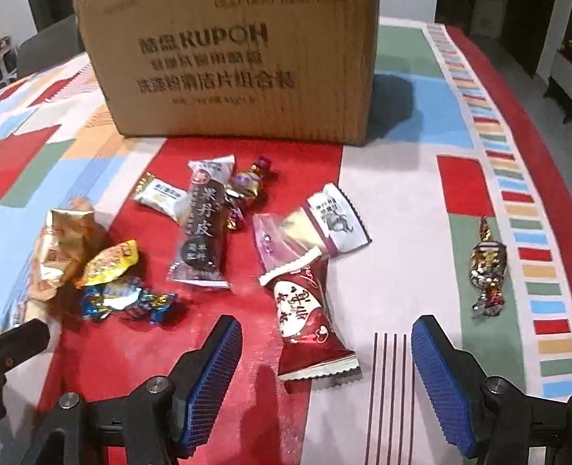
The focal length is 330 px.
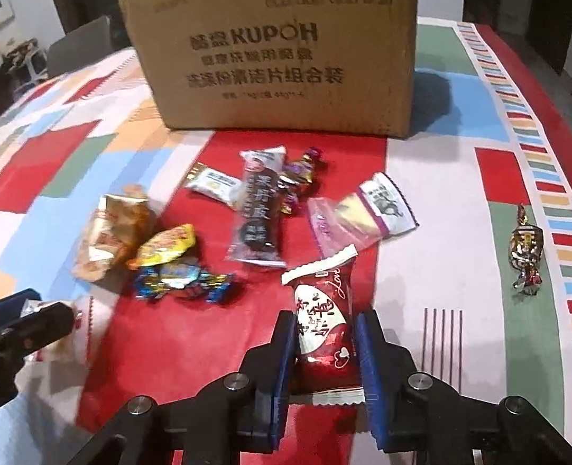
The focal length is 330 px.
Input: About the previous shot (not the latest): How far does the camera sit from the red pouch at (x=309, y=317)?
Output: The red pouch at (x=309, y=317) appears at a camera distance of 13.7 centimetres.
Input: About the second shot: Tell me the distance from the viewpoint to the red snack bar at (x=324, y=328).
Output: In camera coordinates, the red snack bar at (x=324, y=328) has a depth of 11.1 centimetres.
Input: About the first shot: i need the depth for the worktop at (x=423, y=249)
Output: The picture puts the worktop at (x=423, y=249) at a depth of 17.2 centimetres.
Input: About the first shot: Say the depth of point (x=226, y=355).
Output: Looking through the camera, point (x=226, y=355) is about 9.6 centimetres away.
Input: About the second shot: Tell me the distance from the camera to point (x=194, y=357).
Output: The z-distance from the camera to point (x=194, y=357) is 15.9 centimetres.
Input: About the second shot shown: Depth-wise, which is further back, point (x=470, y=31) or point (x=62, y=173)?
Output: Comparing how far point (x=470, y=31) and point (x=62, y=173) are from the camera, the farther is point (x=470, y=31).
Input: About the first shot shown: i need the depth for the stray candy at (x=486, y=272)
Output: Judging by eye, the stray candy at (x=486, y=272) is 14.2 centimetres from the camera.
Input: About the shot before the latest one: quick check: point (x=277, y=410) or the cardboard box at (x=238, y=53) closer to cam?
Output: Weighing point (x=277, y=410) against the cardboard box at (x=238, y=53) for camera distance, the nearer is point (x=277, y=410).
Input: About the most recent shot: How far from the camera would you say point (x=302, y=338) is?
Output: The depth of point (x=302, y=338) is 11.0 centimetres.
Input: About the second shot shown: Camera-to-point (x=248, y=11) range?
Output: The camera is separated from point (x=248, y=11) by 18.3 centimetres.
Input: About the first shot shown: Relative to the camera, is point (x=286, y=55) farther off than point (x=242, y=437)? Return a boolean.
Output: True
